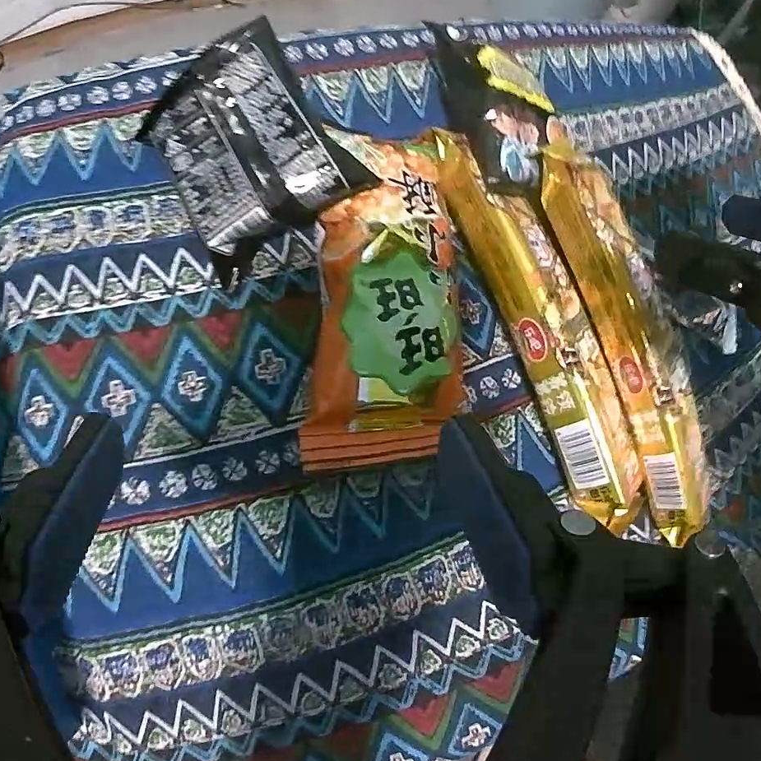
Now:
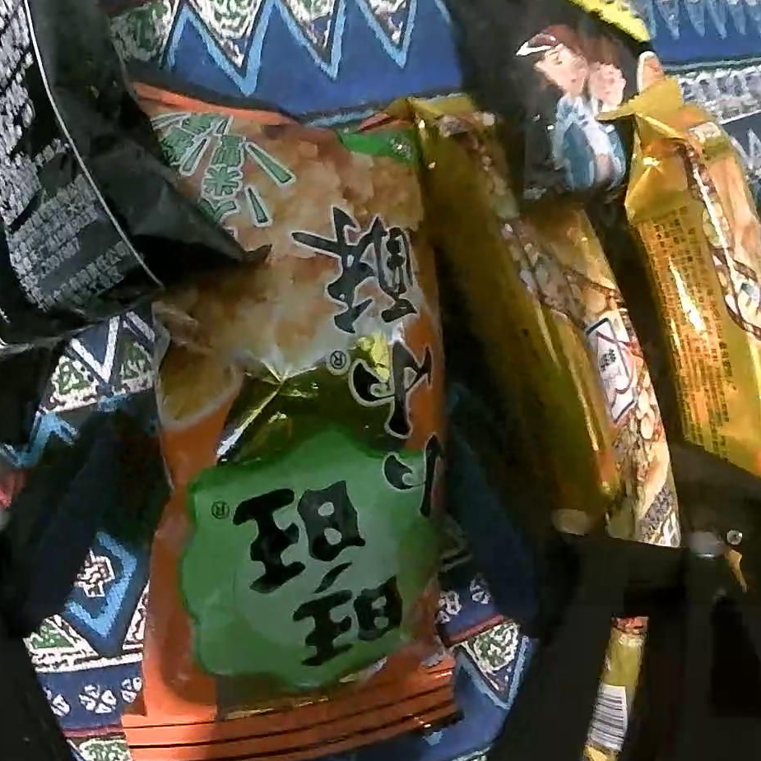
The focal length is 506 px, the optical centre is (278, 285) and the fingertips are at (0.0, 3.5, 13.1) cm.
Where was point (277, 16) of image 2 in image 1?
[359, 90]
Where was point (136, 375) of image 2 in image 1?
[300, 260]
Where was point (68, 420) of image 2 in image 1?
[262, 283]
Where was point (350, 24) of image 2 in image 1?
[395, 95]
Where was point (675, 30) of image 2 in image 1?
[589, 86]
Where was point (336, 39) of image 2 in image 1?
[388, 103]
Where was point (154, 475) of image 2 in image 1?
[310, 308]
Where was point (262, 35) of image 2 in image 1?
[351, 100]
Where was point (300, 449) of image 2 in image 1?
[394, 259]
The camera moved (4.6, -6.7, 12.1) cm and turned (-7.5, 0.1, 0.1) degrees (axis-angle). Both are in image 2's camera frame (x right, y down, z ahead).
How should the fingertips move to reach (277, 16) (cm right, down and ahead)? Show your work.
In image 1: (359, 90)
Lens distortion: too large to triangulate
Depth ≈ 13.0 cm
Right of the camera ≈ 0.0 cm
Down from the camera ≈ -7.7 cm
Offset = (right, down, depth) − fingertips = (0.0, -7.7, 13.0) − (0.0, 3.5, 13.1) = (0.0, -11.2, -0.1) cm
Would closing now pinch that exact spot? no
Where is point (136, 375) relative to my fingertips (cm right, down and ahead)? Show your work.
In image 1: (300, 260)
Lens distortion: small
Without the rotation = (300, 260) rotated by (7.5, -0.1, -0.1) degrees = (299, 193)
Disparity in y = 193 − 375 = -182 px
Pixels from centre = 193 − 285 = -92 px
Depth = (focal length × move down − pixels from centre × move ahead) ÷ disparity = (506 × (-6.7) − (-92) × 12.1) ÷ (-182) = (-3390.2 − (-1113.2)) ÷ (-182) = -2277 ÷ (-182) = 12.5 cm
Right of the camera = (x − centre x) × depth ÷ focal length = (136 − 278) × 12.5 ÷ 506 = -3.5 cm
Down from the camera = (y − centre y) × depth ÷ focal length = (375 − 285) × 12.5 ÷ 506 = 2.2 cm
Offset = (right, down, depth) − fingertips = (-3.5, 2.2, 12.5) − (0.0, 3.5, 13.1) = (-3.5, -1.3, -0.6) cm
Would closing now pinch that exact spot? maybe
